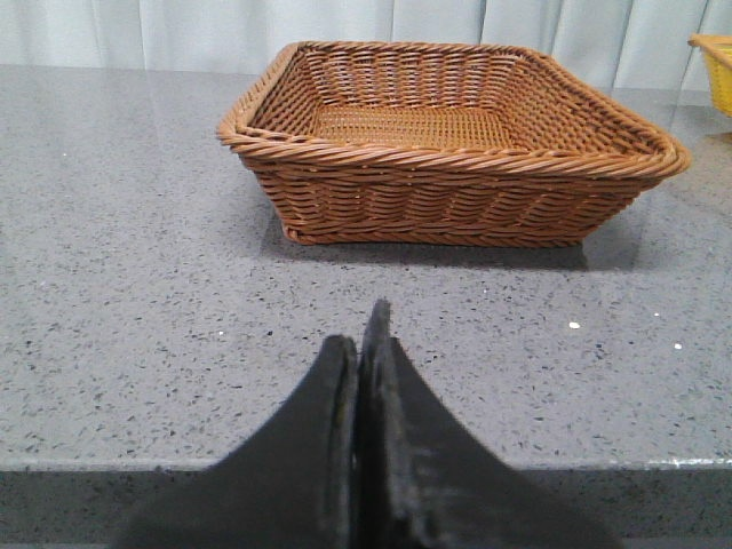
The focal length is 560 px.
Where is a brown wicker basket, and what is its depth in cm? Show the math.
Pixel: (446, 160)
Endpoints: (221, 141), (685, 148)
Span in the image = √((685 − 221)² + (148 − 141)²) = 464 px
Actual span ≈ 23.6 cm
Distance = focal length × actual span ÷ span in the image = 560 × 23.6 ÷ 464 = 28.5 cm
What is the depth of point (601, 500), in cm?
19.6
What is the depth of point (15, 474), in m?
0.182
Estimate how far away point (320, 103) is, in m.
0.556
